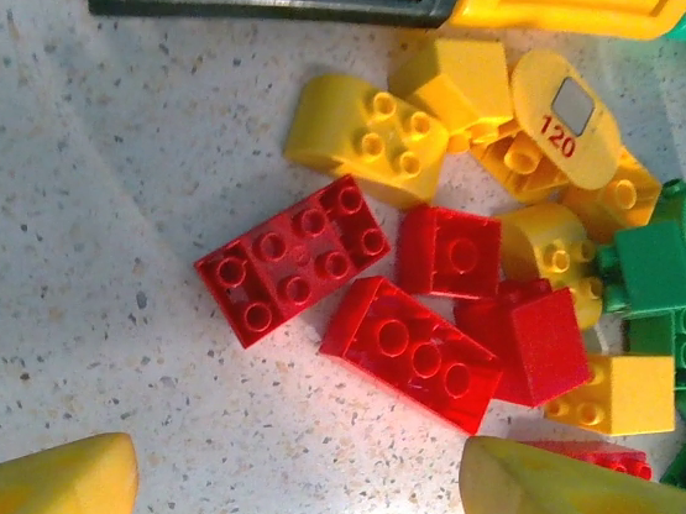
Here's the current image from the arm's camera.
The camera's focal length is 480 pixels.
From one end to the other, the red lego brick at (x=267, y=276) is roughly 0.062 metres.
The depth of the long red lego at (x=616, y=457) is 0.207 metres.
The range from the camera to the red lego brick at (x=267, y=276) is 0.155 metres.
